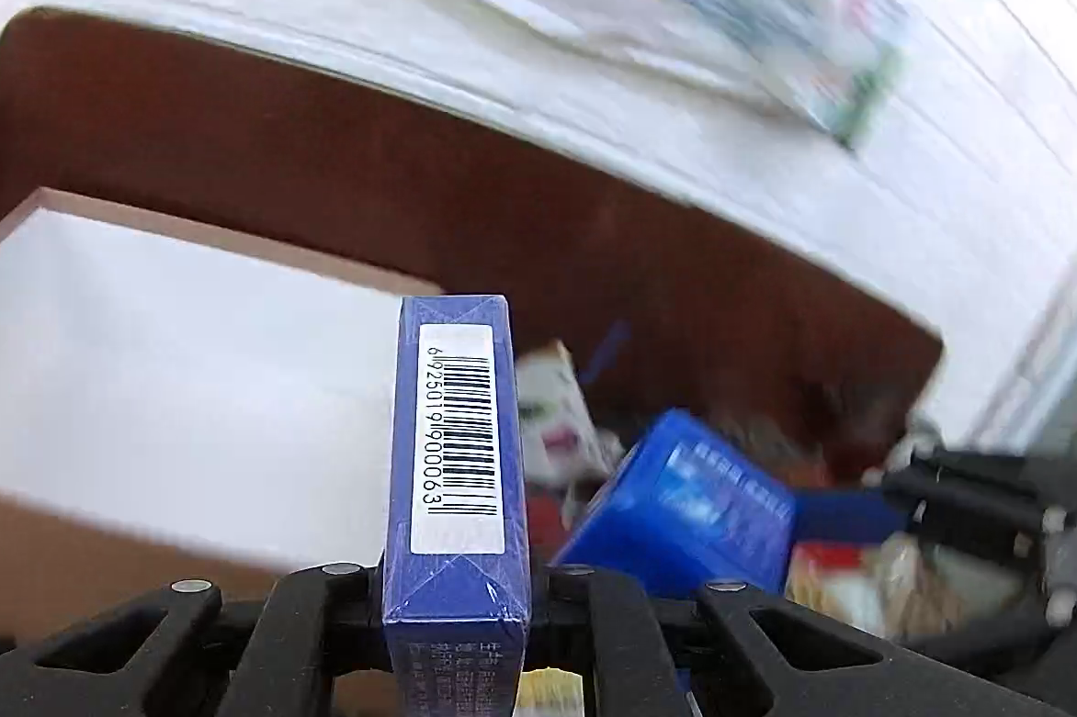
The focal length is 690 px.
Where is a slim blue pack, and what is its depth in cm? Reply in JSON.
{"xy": [459, 591], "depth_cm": 8.7}
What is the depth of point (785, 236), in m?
0.516
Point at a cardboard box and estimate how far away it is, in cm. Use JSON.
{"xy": [127, 400], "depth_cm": 44.4}
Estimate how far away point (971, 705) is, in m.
0.050
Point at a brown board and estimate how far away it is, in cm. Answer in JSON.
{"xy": [734, 330], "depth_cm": 52.0}
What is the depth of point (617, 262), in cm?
48.4
